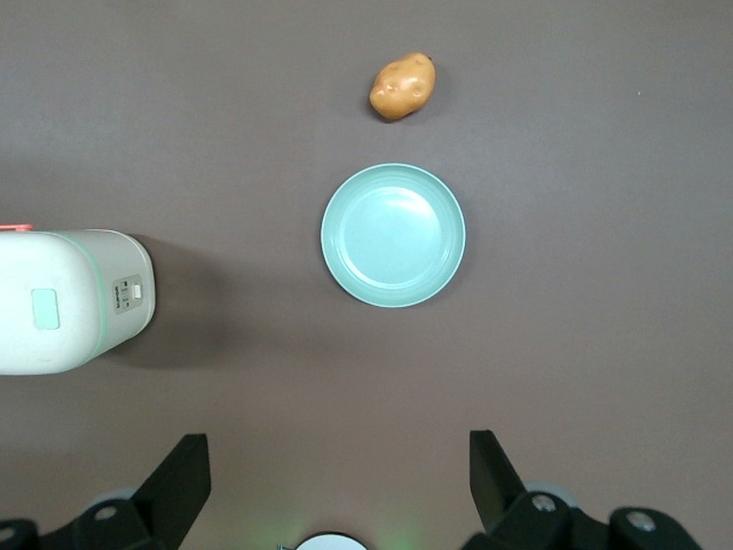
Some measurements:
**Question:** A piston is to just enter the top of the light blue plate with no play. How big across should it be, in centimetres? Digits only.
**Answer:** 18.3

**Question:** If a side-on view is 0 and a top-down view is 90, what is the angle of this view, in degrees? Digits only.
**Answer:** 82

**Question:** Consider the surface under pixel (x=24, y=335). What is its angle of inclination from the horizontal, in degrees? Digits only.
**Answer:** 3

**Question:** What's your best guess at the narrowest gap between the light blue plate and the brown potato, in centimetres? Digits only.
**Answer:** 5.5

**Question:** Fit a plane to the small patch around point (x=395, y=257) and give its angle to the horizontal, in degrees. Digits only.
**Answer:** 1

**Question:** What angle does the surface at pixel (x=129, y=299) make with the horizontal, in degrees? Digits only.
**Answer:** 87

